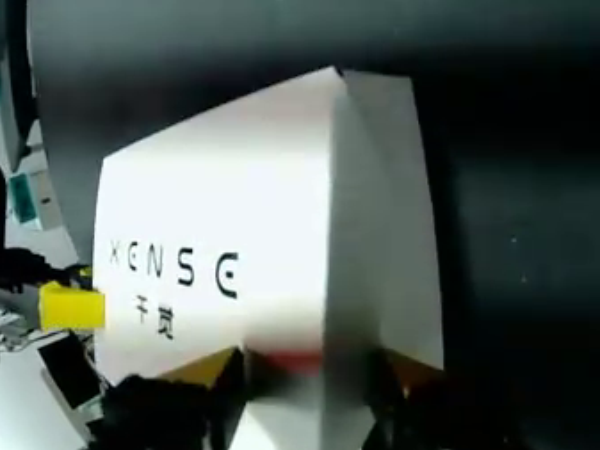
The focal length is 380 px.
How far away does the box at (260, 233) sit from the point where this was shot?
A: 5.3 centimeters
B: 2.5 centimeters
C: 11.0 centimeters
C: 11.0 centimeters
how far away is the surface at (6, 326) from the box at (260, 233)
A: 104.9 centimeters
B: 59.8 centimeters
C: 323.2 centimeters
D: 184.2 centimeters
D: 184.2 centimeters
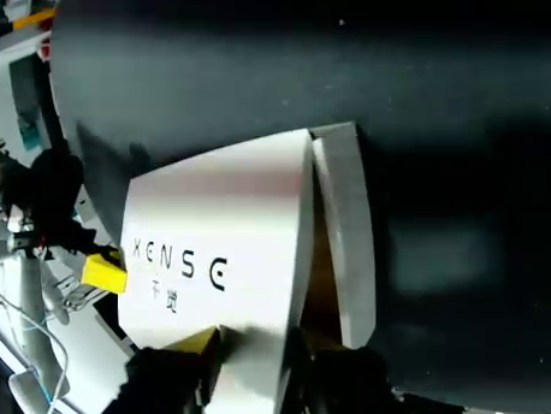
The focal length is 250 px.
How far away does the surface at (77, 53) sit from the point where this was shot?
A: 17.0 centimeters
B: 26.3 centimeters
B: 26.3 centimeters
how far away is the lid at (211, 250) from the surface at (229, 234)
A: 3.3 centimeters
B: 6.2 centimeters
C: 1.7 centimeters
C: 1.7 centimeters
